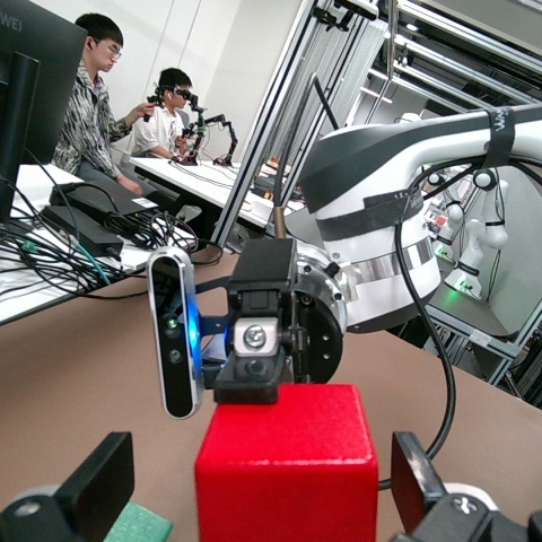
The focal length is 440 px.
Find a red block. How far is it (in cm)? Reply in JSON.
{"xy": [286, 466], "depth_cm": 13.0}
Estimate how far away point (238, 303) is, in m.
0.193
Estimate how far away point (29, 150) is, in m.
0.996
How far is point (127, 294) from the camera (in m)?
0.843
